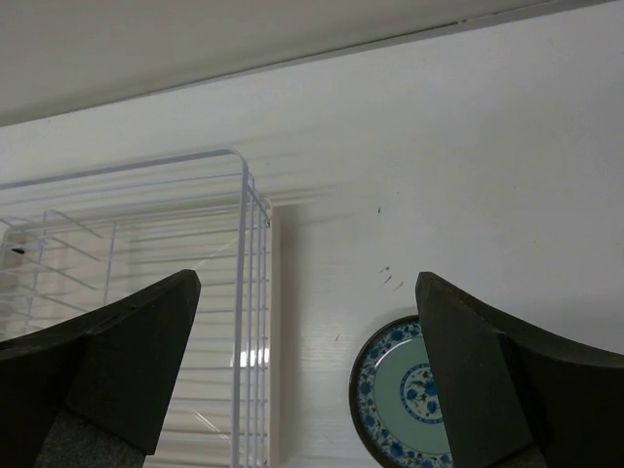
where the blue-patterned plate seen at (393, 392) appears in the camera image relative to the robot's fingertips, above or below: below
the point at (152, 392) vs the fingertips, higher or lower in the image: lower
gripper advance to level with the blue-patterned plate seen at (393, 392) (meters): 0.04
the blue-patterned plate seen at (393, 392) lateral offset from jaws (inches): right: 3
